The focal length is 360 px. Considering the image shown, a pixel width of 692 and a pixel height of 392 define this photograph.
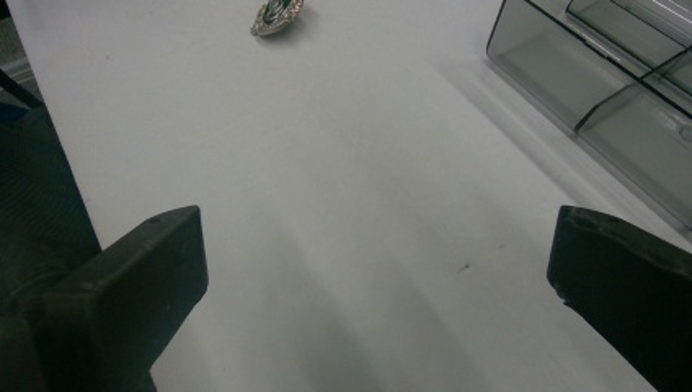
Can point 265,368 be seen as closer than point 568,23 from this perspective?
Yes

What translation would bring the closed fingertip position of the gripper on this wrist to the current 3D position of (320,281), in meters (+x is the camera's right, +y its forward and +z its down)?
(-0.019, 0.032, 0.028)

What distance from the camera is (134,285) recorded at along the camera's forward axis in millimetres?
62

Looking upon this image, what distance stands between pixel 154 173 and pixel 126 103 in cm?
5.2

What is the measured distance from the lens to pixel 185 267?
79 millimetres

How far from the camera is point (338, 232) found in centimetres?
15.4

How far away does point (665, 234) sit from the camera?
0.488 feet

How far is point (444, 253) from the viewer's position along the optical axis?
14.8 cm

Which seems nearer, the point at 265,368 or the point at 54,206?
the point at 265,368

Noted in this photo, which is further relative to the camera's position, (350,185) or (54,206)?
(54,206)

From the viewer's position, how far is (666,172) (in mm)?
158

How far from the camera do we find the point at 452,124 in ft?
0.582

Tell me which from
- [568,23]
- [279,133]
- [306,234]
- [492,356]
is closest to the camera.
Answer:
[492,356]

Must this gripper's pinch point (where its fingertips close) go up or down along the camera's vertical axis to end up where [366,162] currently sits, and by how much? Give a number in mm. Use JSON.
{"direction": "up", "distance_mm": 22}

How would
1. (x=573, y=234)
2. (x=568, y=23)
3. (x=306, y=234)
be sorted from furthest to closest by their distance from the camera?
1. (x=568, y=23)
2. (x=306, y=234)
3. (x=573, y=234)

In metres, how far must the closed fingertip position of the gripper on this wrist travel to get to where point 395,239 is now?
0.043

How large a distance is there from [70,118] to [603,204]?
0.266m

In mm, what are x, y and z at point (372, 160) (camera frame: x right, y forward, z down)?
(13, 169, -16)

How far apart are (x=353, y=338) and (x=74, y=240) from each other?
0.183 metres

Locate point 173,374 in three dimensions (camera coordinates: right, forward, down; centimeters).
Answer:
(-6.4, 13.0, 6.6)

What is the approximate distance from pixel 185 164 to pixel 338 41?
11.1 cm

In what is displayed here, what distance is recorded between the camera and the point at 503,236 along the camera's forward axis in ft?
0.494

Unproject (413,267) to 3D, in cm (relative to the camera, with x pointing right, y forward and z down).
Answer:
(2.8, 14.6, 2.9)

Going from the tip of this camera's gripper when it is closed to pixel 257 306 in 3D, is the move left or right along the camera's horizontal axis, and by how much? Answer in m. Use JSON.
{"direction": "left", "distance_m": 0.044}

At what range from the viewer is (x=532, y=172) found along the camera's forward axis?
164 mm

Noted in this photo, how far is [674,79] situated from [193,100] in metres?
0.247

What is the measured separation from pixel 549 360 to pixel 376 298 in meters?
0.066
